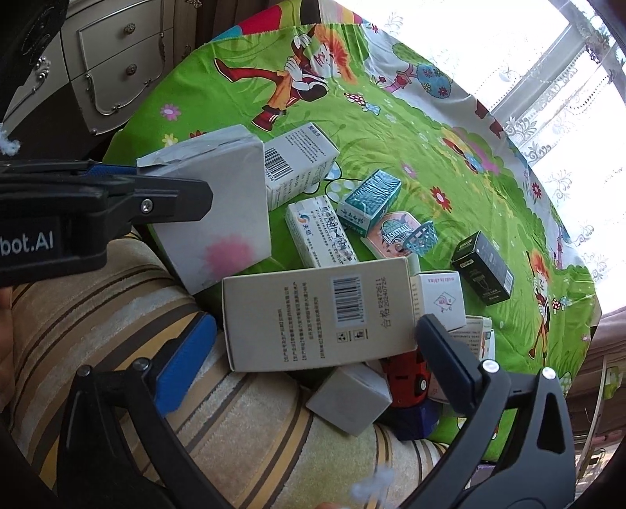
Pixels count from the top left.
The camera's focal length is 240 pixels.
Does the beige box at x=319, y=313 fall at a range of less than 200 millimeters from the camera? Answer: Yes.
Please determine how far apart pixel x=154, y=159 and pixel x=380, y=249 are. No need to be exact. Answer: About 178 millimeters.
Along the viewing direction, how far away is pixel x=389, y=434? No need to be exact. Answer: About 134 millimeters.
